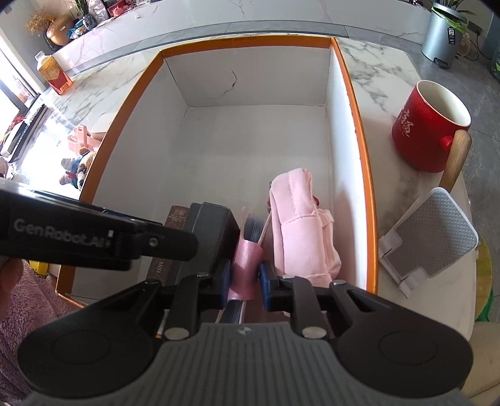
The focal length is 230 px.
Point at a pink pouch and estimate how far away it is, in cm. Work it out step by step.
Location: (300, 225)
Endpoints: (272, 234), (333, 224)
Size in the image = sqrt((333 - 272)**2 + (234 - 224)**2) = 62 px
Physical size ~ 4.2 cm
Depth = focal length * physical size / size in the image = 230 * 4.2 / 62 = 15.6 cm
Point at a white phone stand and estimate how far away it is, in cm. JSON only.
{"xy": [431, 240], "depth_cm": 16.3}
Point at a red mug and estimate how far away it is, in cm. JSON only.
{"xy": [428, 125], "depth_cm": 19.3}
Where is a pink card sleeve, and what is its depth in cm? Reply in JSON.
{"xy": [247, 265], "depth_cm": 14.1}
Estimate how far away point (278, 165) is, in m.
0.29
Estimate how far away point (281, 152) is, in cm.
29.4
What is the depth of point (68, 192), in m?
0.34
